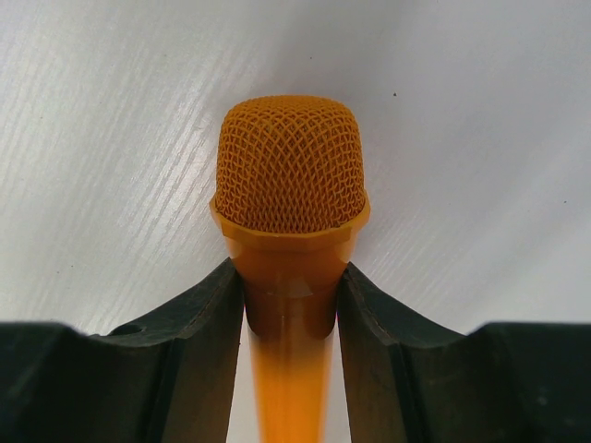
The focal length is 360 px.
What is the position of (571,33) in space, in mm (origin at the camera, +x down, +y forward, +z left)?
(-66, 126, -96)

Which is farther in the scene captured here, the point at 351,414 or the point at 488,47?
the point at 488,47

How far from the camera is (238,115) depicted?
0.321 feet

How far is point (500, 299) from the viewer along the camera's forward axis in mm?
173

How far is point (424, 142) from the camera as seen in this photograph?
13.9 centimetres

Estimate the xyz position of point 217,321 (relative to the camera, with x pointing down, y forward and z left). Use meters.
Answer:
(0.025, 0.090, 0.020)

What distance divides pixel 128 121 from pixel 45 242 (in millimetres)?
65

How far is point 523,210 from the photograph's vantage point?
154mm

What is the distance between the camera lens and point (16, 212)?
0.467ft

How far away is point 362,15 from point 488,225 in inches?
3.96

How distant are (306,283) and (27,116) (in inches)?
4.54

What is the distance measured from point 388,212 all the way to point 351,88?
0.053 m

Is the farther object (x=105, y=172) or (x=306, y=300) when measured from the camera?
(x=105, y=172)

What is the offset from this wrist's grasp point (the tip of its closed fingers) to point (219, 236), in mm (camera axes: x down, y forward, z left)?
(-11, 2, 30)

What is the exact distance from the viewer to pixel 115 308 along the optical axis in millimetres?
164

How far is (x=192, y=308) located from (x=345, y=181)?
0.051 metres

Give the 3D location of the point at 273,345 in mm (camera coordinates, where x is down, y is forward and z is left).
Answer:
(43, 125, 8)

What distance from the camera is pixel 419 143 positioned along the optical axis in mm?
139

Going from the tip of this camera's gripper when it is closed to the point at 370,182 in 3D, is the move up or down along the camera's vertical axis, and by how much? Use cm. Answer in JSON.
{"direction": "up", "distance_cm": 3.3}

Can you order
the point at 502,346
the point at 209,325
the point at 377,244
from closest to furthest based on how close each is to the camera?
the point at 502,346 < the point at 209,325 < the point at 377,244

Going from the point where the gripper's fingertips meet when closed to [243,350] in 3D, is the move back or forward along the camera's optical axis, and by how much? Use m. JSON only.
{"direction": "forward", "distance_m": 0.026}

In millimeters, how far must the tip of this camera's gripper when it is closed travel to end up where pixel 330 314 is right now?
33

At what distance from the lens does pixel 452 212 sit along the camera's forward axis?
0.152 metres

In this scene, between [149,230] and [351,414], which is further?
[149,230]

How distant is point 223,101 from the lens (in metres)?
0.129

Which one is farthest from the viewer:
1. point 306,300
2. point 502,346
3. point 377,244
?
point 377,244
